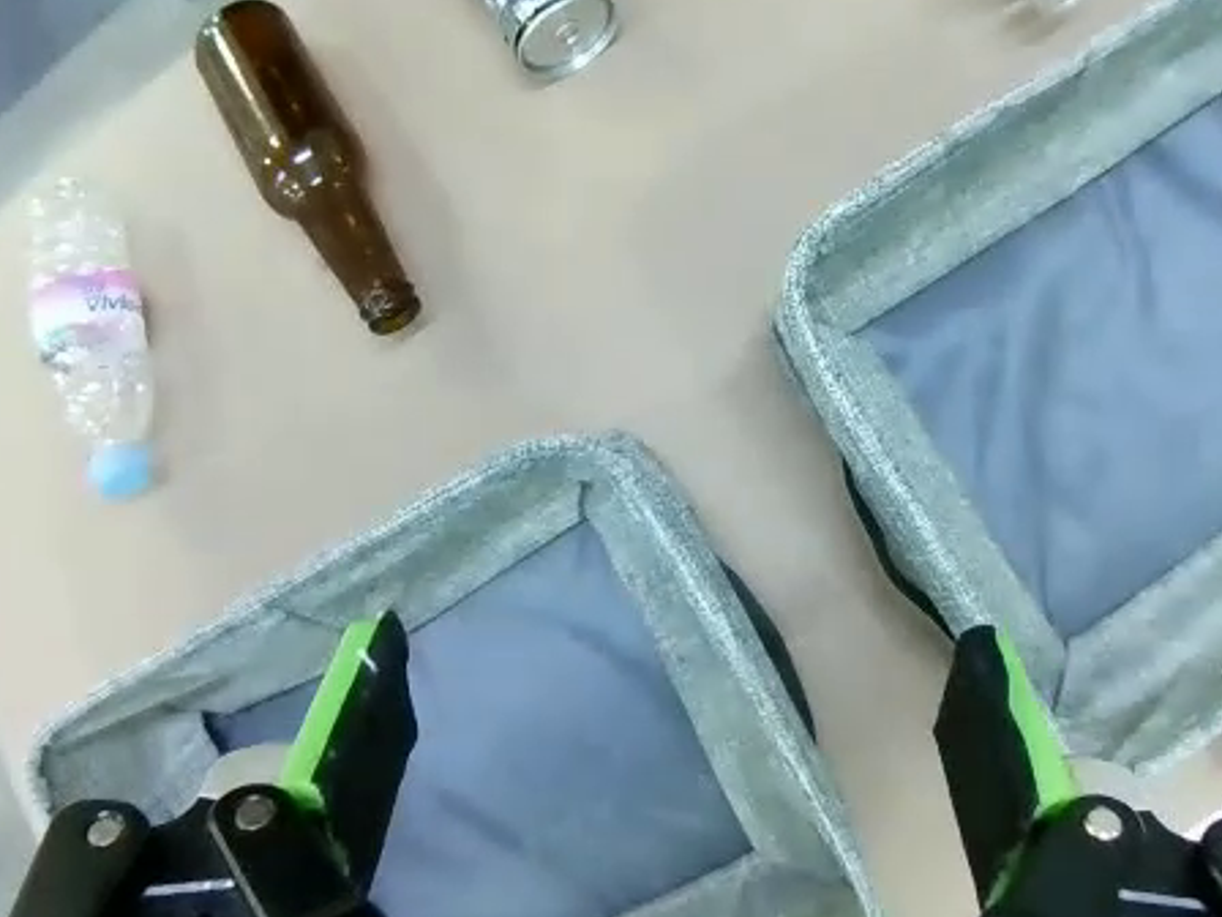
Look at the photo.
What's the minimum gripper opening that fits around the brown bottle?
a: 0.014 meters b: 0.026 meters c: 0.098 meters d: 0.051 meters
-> d
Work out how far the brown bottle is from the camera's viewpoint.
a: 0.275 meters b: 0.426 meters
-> b
